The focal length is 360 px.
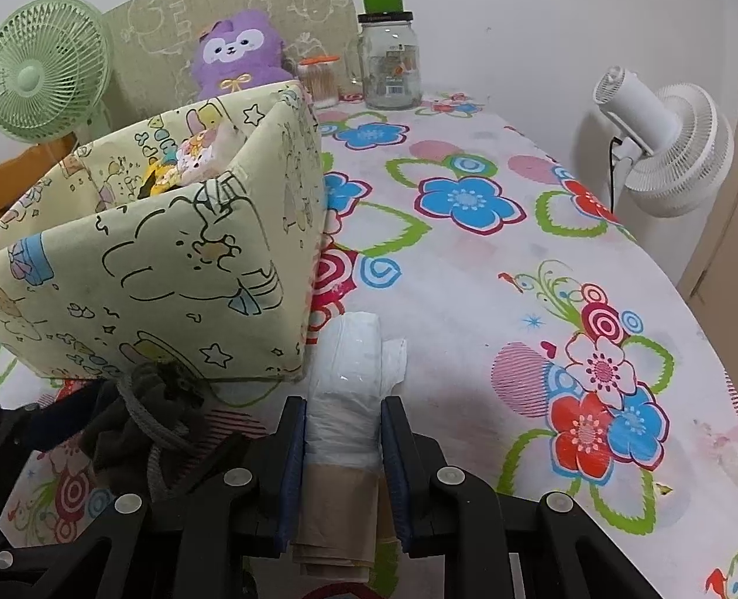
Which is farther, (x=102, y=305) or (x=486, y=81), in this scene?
(x=486, y=81)

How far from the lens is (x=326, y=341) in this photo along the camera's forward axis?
0.130m

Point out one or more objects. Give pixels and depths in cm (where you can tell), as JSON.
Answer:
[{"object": "brown paper band", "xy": [339, 511]}, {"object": "purple plush", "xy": [237, 57], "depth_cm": 38.2}]

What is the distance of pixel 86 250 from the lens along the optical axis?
0.091 m

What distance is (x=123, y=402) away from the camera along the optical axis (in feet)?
0.379

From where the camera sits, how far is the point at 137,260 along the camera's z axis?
0.097 m

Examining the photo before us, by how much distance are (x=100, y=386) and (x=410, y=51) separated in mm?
480

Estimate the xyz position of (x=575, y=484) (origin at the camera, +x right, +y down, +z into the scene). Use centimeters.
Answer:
(8.2, 7.0, 10.9)

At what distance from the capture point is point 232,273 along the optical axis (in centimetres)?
10.6

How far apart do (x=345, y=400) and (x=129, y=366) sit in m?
0.108

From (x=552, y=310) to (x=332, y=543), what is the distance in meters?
0.151

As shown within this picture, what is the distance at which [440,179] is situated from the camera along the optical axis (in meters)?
0.276

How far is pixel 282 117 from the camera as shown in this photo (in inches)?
5.42

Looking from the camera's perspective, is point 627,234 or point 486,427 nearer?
point 486,427

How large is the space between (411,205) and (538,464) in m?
0.189

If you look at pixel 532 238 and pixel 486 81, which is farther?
pixel 486 81

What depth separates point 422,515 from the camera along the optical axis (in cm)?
6.9

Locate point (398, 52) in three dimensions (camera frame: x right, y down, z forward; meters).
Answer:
(0.044, -0.317, 0.384)
